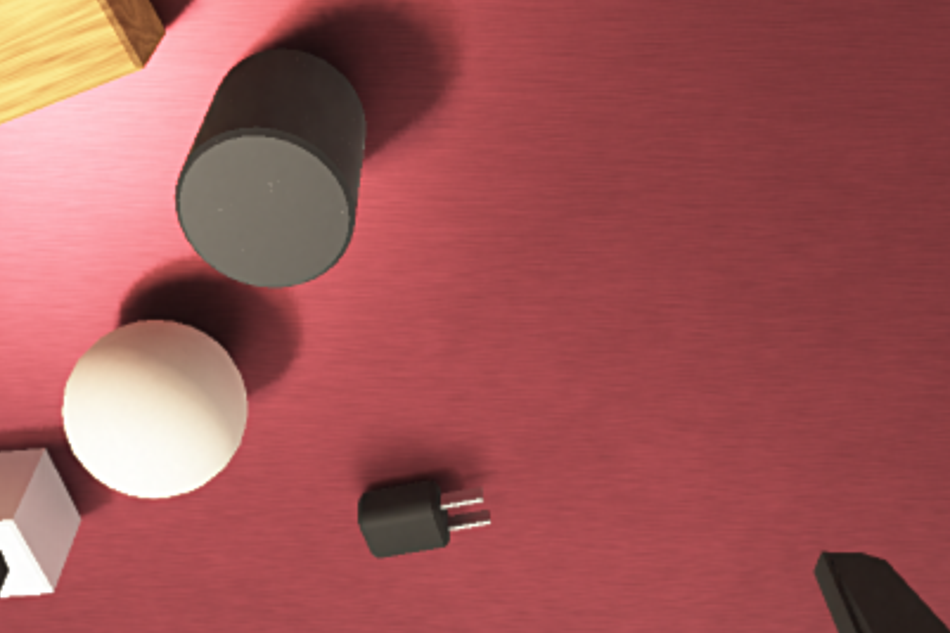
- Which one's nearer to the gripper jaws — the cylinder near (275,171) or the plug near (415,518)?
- The cylinder
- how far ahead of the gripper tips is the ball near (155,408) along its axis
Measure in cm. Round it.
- 13 centimetres
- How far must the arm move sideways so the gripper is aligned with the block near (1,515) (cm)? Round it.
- 15 centimetres to the left
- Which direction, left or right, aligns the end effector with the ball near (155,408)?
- Left
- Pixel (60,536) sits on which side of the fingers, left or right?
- Left
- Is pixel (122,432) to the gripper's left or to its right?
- Left
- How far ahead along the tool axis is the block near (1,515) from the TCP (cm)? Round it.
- 15 centimetres
